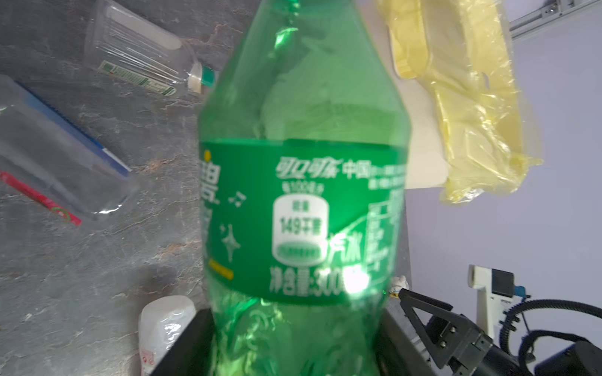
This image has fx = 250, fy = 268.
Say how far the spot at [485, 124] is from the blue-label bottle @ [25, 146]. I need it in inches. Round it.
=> They're about 15in apart.
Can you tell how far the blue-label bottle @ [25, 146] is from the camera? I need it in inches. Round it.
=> The depth is 7in.
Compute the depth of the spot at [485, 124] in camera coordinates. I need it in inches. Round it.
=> It's roughly 8in from the lens.
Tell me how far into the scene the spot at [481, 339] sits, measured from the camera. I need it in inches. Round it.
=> It's about 13in away.
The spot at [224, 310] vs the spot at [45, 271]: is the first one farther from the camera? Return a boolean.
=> false
